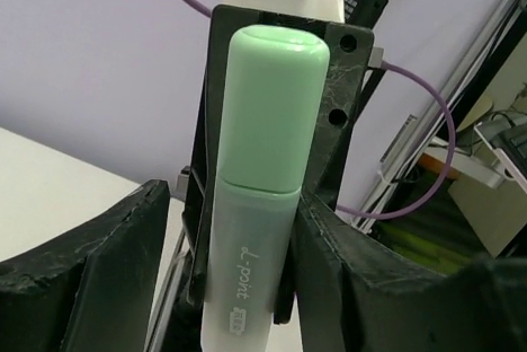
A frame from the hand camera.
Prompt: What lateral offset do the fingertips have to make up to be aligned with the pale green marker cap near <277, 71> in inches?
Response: right: 0.6 inches

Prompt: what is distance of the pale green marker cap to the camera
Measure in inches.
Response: approximately 4.1 inches

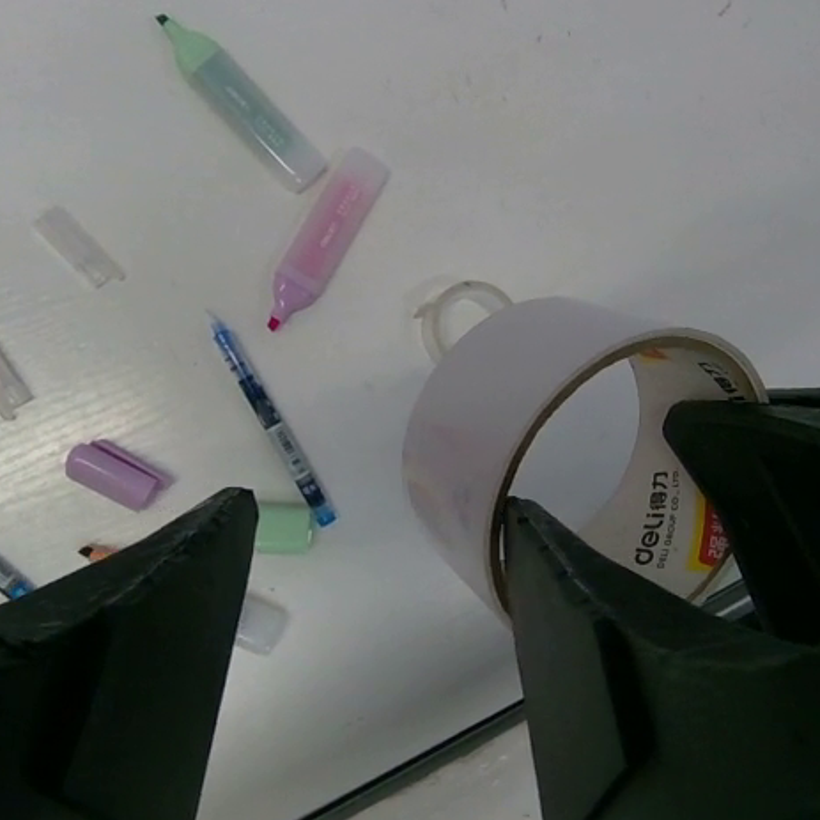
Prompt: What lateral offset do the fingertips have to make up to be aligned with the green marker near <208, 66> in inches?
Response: left: 3.6 inches

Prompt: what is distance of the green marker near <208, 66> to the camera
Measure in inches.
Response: approximately 13.2 inches

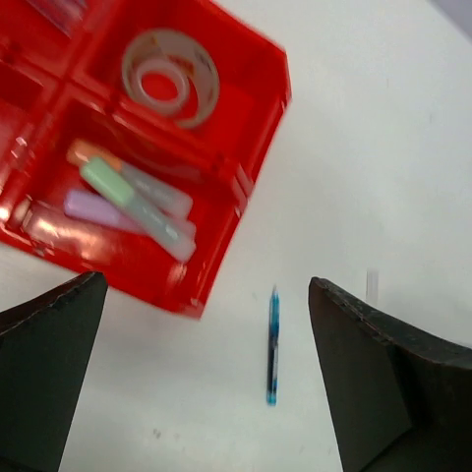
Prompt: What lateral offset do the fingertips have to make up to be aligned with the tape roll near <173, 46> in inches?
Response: left: 1.5 inches

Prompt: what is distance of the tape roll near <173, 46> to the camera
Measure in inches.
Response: approximately 13.4 inches

